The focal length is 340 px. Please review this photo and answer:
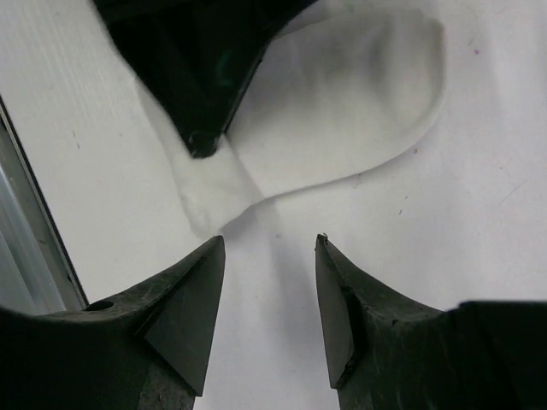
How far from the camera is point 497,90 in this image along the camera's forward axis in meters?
0.201

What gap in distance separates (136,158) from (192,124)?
6.0 cm

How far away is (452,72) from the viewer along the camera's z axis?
0.199m

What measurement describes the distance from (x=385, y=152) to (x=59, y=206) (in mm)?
209

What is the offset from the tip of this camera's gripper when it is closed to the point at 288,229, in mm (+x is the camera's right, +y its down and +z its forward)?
(10, -2, 68)

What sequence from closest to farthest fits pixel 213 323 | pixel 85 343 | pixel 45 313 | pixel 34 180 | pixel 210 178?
1. pixel 85 343
2. pixel 213 323
3. pixel 210 178
4. pixel 34 180
5. pixel 45 313

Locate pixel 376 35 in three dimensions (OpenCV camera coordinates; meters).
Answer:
(0.056, -0.098, 0.195)

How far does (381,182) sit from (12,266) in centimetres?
24.7

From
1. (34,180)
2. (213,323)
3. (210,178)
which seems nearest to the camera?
(213,323)

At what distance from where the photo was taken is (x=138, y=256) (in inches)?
8.65

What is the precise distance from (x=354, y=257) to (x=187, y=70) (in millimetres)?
149

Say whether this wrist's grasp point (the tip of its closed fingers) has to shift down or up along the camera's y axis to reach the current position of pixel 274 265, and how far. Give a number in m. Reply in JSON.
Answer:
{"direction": "down", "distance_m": 0.022}

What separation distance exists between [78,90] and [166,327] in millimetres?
182

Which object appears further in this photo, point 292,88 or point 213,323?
point 292,88

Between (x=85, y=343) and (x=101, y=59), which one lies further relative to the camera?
(x=101, y=59)

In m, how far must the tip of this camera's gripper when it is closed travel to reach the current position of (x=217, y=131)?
0.066

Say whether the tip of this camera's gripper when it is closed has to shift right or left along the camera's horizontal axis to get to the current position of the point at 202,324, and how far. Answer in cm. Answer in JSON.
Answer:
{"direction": "left", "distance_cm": 2.1}

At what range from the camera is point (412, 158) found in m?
0.209

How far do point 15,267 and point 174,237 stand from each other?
0.356 ft

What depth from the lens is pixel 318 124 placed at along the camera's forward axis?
0.669ft

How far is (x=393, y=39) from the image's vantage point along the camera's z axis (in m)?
0.195

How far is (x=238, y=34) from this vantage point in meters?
0.137

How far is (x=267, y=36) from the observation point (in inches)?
5.09

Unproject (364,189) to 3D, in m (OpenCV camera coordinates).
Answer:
(0.053, -0.009, 0.212)

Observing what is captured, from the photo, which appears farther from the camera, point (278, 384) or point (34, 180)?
point (278, 384)

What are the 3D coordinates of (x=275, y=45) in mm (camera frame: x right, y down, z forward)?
(-3, -92, 195)

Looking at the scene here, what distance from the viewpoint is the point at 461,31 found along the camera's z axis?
194 millimetres
